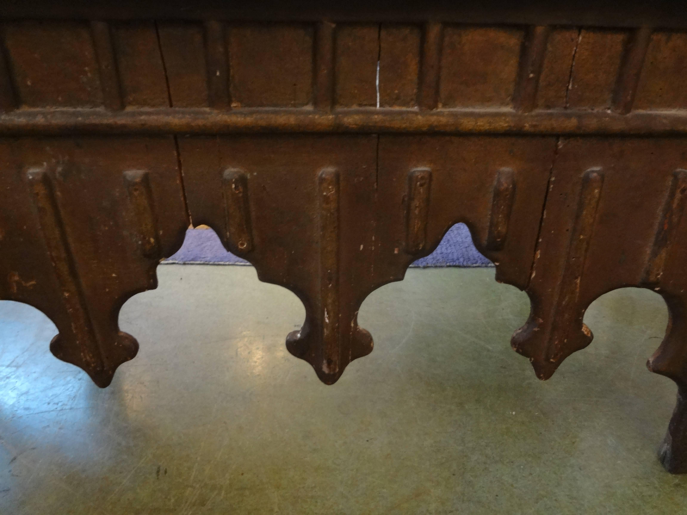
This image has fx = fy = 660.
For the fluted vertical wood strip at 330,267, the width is 2.2 cm.
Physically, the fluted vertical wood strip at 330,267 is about 24.2 cm in length.
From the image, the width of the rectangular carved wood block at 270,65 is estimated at 9.3 cm.
